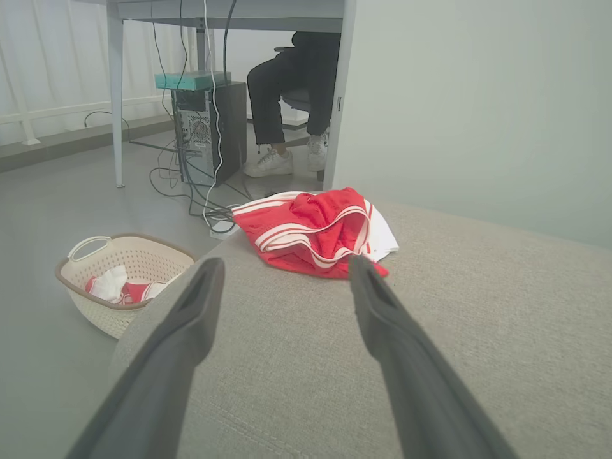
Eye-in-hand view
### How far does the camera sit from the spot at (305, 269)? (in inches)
Roughly 14.6 in

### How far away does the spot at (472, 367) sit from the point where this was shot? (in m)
Roughly 0.271 m

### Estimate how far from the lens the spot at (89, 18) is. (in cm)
Roughly 195.0 cm

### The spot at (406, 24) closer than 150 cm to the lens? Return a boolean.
True

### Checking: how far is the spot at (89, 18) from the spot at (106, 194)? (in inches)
Roughly 52.3 in

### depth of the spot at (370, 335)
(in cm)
Roughly 8.2 cm

